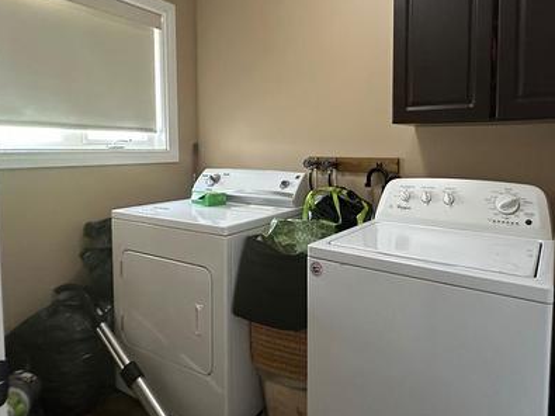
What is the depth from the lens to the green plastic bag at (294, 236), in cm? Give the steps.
Edge pixels: (264, 233), (335, 233)
True span across the line of sight ≈ 29.7 cm
Apparent span = 335 - 264 = 71 px
Focal length ≈ 370 px
Depth = focal length × true span / apparent span = 370 × 29.7 / 71 = 154.8 cm
